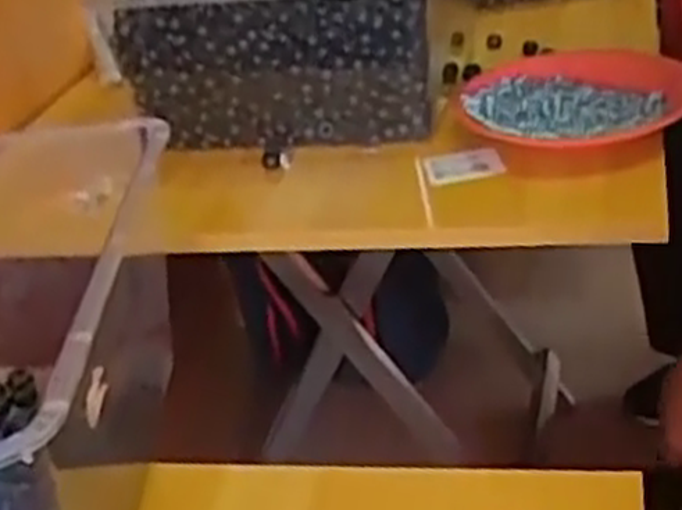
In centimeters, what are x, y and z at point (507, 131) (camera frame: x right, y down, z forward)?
(13.1, -9.7, 85.7)

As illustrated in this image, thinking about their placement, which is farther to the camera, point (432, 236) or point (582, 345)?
point (582, 345)

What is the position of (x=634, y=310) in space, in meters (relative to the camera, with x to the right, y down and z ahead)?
(0.383, 0.073, 1.421)

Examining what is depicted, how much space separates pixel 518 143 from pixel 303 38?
188 mm

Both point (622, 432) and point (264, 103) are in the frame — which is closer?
point (264, 103)

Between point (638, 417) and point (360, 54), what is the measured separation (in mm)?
655

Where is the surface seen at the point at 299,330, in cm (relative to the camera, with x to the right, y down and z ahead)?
(-5.1, 9.3, 136.8)

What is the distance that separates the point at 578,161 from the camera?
0.811 meters

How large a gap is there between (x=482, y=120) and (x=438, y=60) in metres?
0.277

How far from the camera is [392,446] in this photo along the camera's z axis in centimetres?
112.0

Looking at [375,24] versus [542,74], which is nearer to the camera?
[375,24]

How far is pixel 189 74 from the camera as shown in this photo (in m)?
0.919

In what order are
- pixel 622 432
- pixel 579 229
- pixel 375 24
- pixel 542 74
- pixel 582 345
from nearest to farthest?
pixel 579 229 < pixel 375 24 < pixel 542 74 < pixel 622 432 < pixel 582 345

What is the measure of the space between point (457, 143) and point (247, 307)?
516mm

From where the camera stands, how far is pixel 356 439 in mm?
1111

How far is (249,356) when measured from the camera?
135.7 cm

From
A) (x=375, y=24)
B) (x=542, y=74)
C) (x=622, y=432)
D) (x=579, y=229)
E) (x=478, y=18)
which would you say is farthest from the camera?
(x=622, y=432)

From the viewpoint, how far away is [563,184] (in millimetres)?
797

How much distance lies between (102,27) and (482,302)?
0.678 metres

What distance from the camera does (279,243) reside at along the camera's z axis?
2.672 feet

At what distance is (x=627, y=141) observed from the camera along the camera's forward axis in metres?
0.811

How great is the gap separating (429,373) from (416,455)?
28.6cm

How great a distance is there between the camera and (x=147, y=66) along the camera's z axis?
0.924 metres
